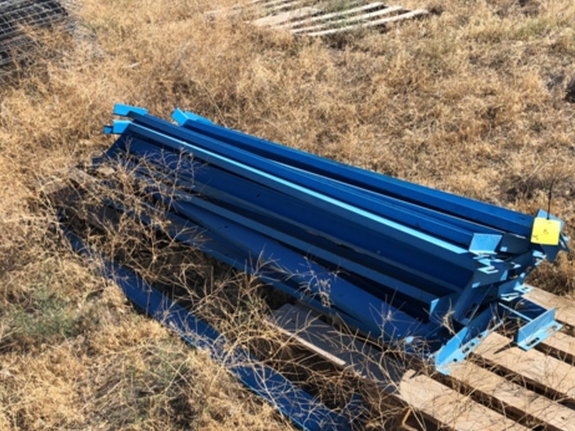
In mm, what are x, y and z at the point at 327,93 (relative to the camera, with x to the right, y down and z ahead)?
(399, -1197, 5728)

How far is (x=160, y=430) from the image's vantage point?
2797 mm

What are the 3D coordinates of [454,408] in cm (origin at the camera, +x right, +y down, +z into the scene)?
(73, 84, 248)

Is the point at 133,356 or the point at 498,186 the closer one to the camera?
the point at 133,356

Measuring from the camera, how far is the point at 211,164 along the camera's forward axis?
160 inches

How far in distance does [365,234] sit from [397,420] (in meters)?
0.97

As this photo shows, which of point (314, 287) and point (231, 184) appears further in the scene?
point (231, 184)

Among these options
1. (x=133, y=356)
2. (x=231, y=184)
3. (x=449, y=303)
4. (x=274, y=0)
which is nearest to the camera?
(x=449, y=303)

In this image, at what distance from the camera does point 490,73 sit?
18.1ft

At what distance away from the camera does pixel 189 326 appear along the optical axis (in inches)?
137

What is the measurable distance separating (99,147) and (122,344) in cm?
243

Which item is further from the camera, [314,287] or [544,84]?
[544,84]

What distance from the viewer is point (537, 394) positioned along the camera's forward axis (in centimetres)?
253

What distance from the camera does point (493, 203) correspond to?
406cm

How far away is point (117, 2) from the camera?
8.85 metres

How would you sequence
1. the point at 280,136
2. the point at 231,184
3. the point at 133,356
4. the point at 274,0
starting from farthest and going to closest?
1. the point at 274,0
2. the point at 280,136
3. the point at 231,184
4. the point at 133,356

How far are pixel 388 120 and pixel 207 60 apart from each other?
2182 millimetres

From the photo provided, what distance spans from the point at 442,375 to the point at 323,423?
2.00 feet

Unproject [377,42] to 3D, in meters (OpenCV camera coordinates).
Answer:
(1.00, -1.92, 6.43)

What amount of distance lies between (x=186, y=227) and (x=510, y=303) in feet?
7.13

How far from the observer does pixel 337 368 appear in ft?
9.51

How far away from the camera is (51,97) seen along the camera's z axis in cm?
568

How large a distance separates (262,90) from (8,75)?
245 cm
